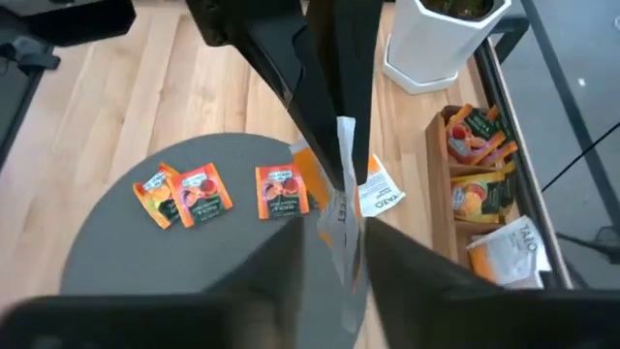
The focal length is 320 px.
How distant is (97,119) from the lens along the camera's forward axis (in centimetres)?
46.9

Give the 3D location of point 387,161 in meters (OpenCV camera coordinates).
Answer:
(0.117, -0.022, 0.457)

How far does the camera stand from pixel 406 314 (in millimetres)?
73

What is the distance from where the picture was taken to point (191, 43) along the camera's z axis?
53.6 centimetres

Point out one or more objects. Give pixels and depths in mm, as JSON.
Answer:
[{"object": "disc", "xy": [115, 241], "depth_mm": 396}, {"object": "brown wooden tray", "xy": [433, 170], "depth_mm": 431}, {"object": "white pot", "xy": [441, 39], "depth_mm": 408}]

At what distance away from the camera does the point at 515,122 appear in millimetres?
472

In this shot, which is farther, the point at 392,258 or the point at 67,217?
the point at 67,217

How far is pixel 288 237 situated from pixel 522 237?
13.82 inches

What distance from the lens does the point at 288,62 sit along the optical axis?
0.306ft

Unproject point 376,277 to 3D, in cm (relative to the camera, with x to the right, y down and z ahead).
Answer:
(2.0, 3.0, 9.3)

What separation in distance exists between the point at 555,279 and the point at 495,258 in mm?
98

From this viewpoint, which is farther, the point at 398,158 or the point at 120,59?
the point at 120,59

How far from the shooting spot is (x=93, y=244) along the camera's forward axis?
39.4 cm

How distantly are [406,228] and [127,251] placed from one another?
1.179 feet

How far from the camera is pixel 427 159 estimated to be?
46.0 cm

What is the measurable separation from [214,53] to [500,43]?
0.506 m

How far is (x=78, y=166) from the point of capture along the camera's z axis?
0.438 meters

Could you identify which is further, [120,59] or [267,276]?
[120,59]
